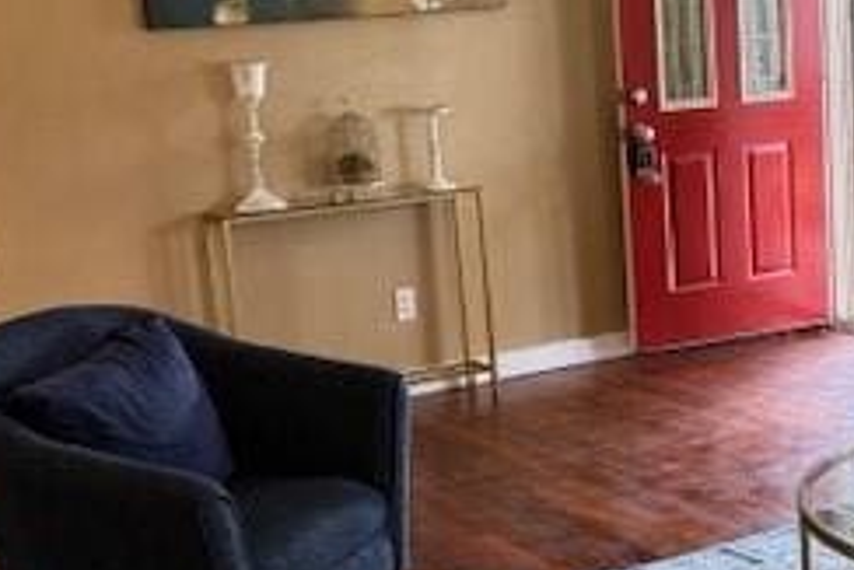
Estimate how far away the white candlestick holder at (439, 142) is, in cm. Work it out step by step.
Opposite edges: (435, 104), (441, 189)
Actual span: about 29.6 cm
Apparent span = sqrt((441 - 435)^2 + (189 - 104)^2) = 85 px
Focal length: about 1500 px
Distance from the camera = focal length * actual span / apparent span = 1500 * 29.6 / 85 = 522.4 cm
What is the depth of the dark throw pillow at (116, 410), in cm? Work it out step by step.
Opposite edges: (2, 400), (230, 458)
Actual span: about 41.7 cm
Apparent span = sqrt((230 - 2)^2 + (458 - 400)^2) = 235 px
Distance from the camera = focal length * actual span / apparent span = 1500 * 41.7 / 235 = 266.2 cm
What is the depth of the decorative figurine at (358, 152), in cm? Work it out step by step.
Opposite edges: (348, 108), (358, 196)
Actual span: about 29.7 cm
Apparent span = sqrt((358 - 348)^2 + (196 - 108)^2) = 89 px
Distance from the camera = focal length * actual span / apparent span = 1500 * 29.7 / 89 = 500.6 cm
